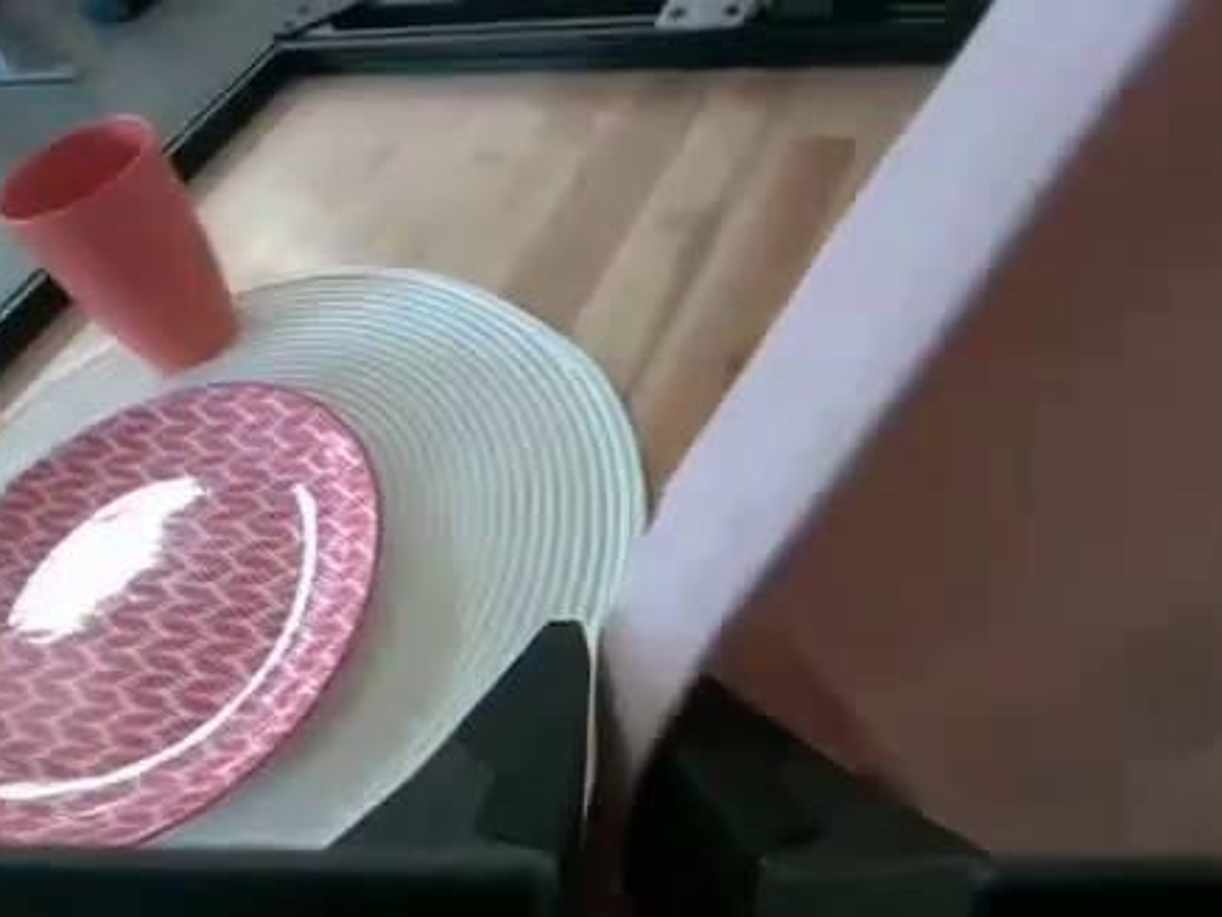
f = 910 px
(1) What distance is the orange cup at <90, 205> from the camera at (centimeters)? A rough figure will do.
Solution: The orange cup at <90, 205> sits about 38 centimeters away.
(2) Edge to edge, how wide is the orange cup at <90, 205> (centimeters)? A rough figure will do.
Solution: That'd be about 7 centimeters.
